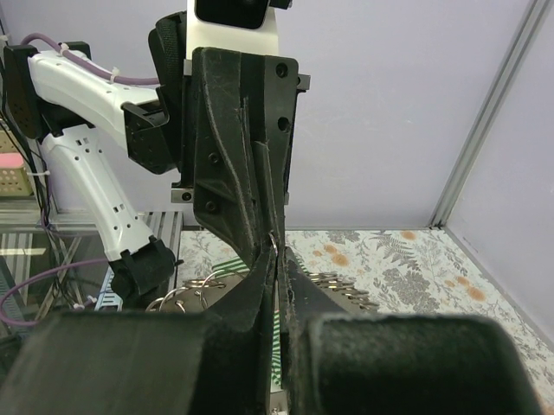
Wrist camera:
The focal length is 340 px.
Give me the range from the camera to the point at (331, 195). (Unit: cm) 89.5 cm from the camera.
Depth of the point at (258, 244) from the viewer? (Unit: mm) It's 151 mm away.
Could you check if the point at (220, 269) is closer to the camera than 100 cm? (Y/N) Y.
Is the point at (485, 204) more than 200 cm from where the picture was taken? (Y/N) N.
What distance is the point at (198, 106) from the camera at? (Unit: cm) Approximately 19.2 cm.
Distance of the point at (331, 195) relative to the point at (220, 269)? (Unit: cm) Close to 37.6 cm.
